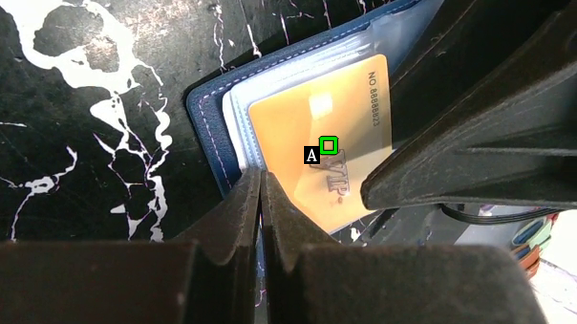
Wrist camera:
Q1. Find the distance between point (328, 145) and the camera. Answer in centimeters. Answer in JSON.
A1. {"answer_cm": 14.8}

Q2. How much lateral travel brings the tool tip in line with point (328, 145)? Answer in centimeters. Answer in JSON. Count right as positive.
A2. {"right_cm": 2.7}

